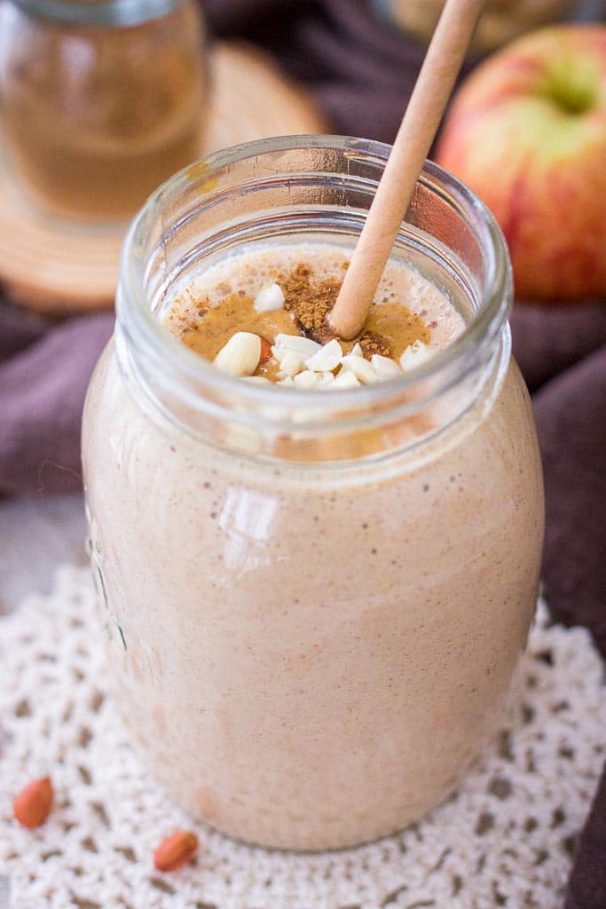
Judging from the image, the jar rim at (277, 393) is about 6.9 centimeters long.
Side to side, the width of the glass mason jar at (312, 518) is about 8.4 centimeters.
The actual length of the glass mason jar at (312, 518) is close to 13.2 centimeters.
